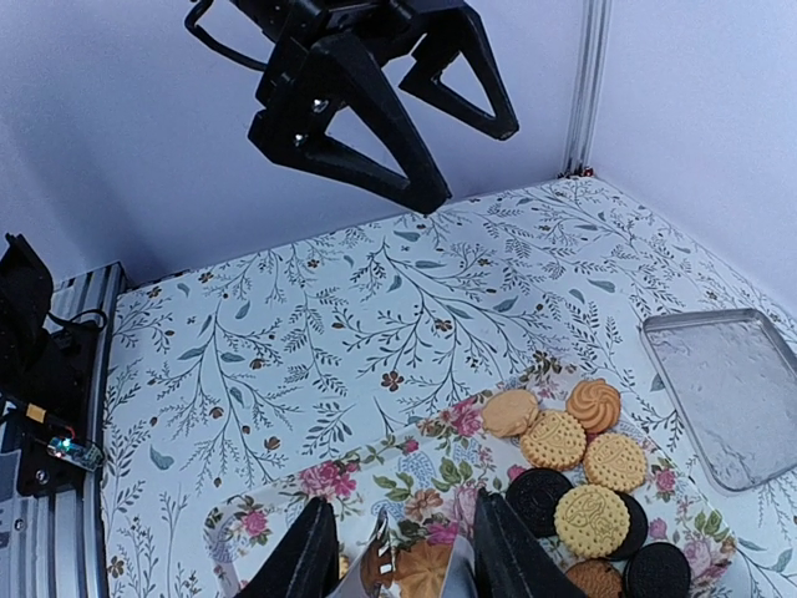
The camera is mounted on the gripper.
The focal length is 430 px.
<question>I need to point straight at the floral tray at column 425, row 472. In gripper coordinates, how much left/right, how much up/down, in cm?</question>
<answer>1.6 cm right and 13.1 cm down.</answer>
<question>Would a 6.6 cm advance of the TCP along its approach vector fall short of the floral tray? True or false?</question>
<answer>True.</answer>
